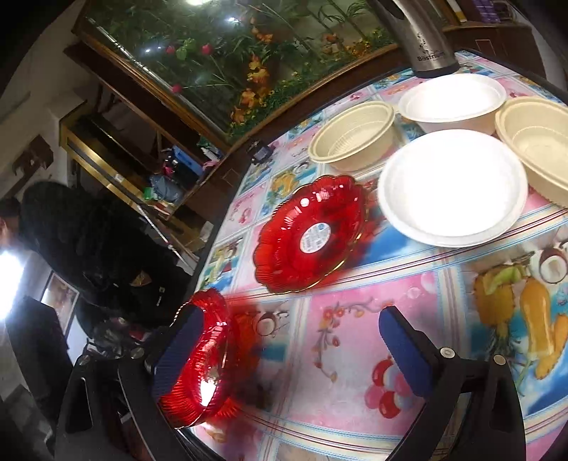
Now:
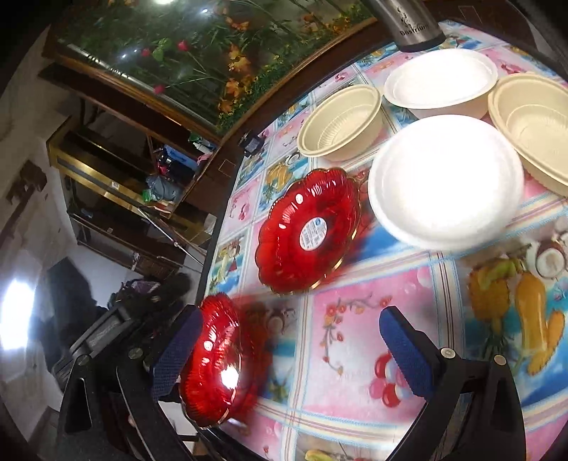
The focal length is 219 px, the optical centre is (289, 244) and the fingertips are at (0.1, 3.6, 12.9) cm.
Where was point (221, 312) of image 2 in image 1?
[210, 312]
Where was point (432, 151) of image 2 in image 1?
[439, 162]
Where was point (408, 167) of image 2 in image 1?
[416, 176]
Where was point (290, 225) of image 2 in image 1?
[293, 227]
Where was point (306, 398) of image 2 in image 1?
[292, 406]
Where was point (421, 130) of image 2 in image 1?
[430, 142]
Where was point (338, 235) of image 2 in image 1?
[341, 240]
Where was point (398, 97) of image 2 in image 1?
[411, 113]
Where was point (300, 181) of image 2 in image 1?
[307, 186]
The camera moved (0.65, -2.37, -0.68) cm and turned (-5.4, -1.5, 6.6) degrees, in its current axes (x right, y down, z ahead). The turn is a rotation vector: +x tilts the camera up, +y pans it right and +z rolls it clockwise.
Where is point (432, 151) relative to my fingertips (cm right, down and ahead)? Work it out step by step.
Same point in image 1: (439, 162)
Lens distortion: too large to triangulate
Depth ≈ 15.5 cm
Right of the camera ≈ 12.9 cm
Down from the camera ≈ -8.5 cm
Offset = (right, down, depth) − fingertips = (12.9, -8.5, 15.5) − (0.1, 3.6, 12.9) = (12.8, -12.1, 2.6) cm
Would the fingertips close on that exact spot? no
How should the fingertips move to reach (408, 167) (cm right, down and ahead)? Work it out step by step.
Same point in image 1: (416, 176)
Lens distortion: too large to triangulate
Depth ≈ 17.1 cm
Right of the camera ≈ 10.8 cm
Down from the camera ≈ -7.0 cm
Offset = (right, down, depth) − fingertips = (10.8, -7.0, 17.1) − (0.1, 3.6, 12.9) = (10.7, -10.6, 4.2) cm
Would the fingertips close on that exact spot? no
